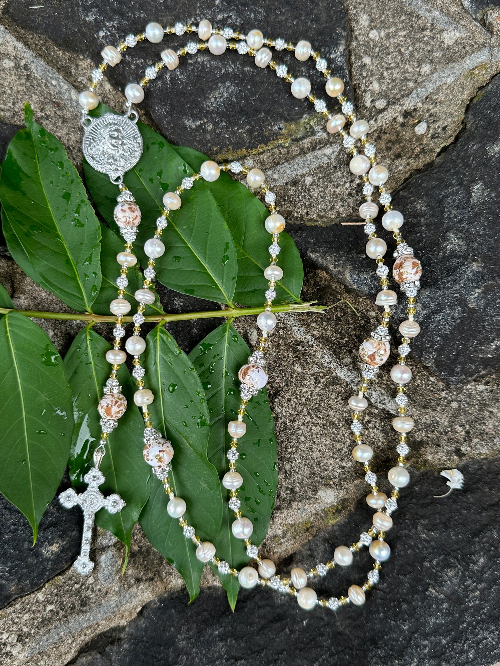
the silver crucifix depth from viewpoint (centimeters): 20.9
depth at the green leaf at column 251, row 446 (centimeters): 22.4
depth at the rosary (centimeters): 20.6
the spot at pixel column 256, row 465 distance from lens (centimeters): 22.3
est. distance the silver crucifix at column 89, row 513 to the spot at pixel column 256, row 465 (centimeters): 7.3
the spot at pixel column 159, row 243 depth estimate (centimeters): 21.4
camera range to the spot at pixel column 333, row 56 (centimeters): 21.6
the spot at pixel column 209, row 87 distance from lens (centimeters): 21.6
